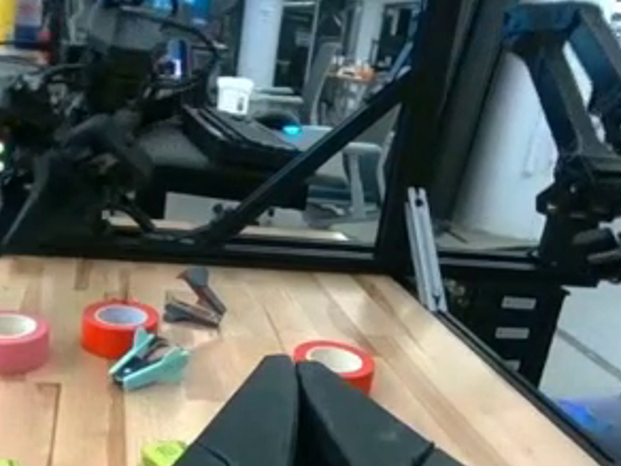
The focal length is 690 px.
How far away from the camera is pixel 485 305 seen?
90.4cm

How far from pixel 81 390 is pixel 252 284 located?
268mm

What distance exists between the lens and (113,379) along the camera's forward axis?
0.49 m

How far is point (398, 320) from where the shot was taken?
2.223ft

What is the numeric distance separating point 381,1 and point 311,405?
13.817 ft

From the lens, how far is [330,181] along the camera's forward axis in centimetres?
93.5

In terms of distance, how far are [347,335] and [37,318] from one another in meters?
0.27

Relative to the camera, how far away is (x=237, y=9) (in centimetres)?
402.5

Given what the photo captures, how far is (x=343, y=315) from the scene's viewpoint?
668mm

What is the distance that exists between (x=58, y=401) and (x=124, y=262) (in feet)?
0.95

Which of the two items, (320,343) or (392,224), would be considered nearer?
(320,343)

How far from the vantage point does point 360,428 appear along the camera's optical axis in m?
0.08

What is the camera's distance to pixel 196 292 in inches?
26.16

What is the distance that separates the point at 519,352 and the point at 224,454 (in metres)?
0.93

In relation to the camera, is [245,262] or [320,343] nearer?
[320,343]

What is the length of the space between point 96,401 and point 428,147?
491 millimetres

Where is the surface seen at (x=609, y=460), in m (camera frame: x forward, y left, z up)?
(0.491, -0.204, -0.157)

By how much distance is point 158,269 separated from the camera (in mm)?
711

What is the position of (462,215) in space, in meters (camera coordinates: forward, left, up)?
(3.712, -0.776, 0.084)

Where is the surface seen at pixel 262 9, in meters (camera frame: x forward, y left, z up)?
(4.034, 0.290, 1.286)
